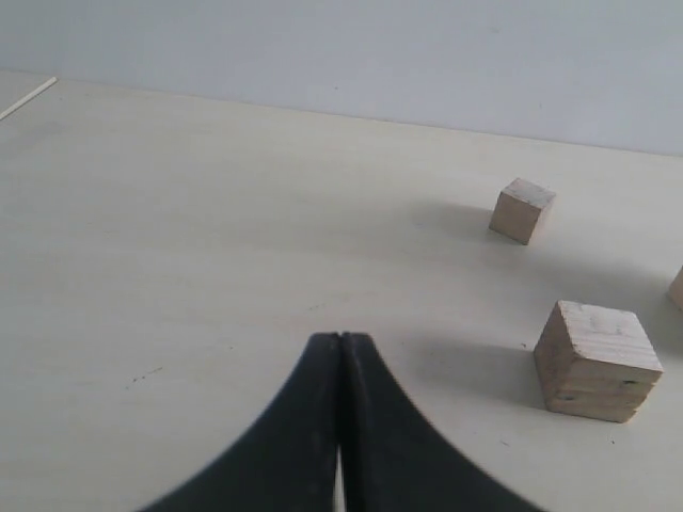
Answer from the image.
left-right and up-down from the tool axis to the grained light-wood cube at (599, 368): right by 14.7 cm; down by 10.8 cm
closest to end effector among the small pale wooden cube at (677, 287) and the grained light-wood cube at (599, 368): grained light-wood cube
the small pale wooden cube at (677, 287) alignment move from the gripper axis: right by 27.3 cm; down by 12.2 cm
